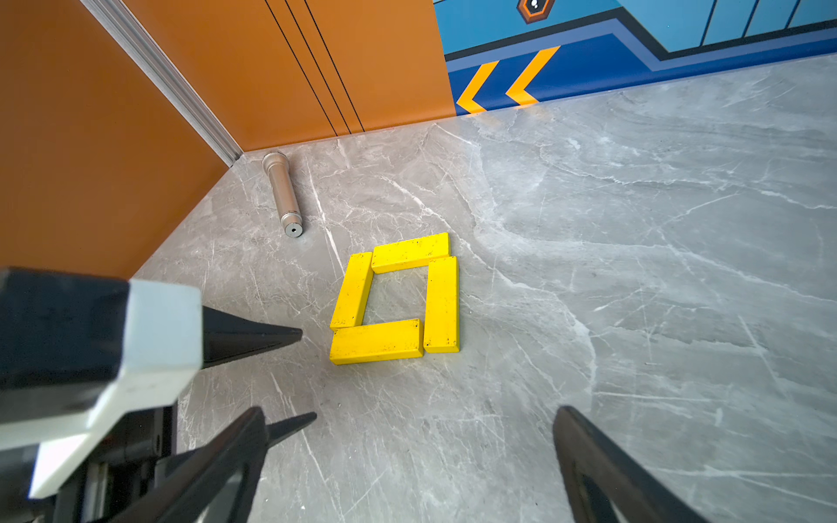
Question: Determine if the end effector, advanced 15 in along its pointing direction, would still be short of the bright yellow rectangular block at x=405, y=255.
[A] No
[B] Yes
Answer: [A] No

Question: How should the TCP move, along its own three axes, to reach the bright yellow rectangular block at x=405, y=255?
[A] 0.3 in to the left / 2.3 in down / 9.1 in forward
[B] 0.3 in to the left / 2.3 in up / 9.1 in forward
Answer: [A] 0.3 in to the left / 2.3 in down / 9.1 in forward

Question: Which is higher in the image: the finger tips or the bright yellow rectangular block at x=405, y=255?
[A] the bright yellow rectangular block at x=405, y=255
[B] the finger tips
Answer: [A] the bright yellow rectangular block at x=405, y=255

